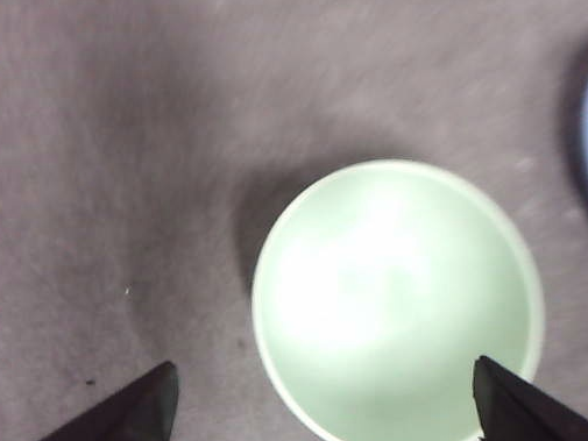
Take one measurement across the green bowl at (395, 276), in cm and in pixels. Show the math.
Real size: about 14.0 cm
Edges: (299, 418), (490, 200)
Size in the image = sqrt((490 - 299)^2 + (418 - 200)^2) = 290 px
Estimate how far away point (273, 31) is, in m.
0.311
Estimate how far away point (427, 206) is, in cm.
27.6
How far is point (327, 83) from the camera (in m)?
0.313
